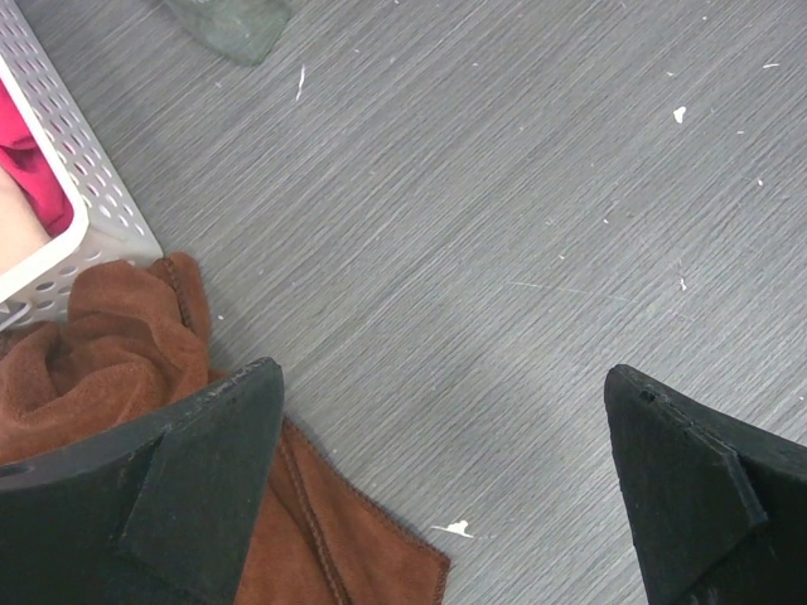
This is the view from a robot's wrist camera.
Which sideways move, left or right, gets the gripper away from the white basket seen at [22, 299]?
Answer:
right
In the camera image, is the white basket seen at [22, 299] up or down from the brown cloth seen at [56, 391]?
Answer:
up
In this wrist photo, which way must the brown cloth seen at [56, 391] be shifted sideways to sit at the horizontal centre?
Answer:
right
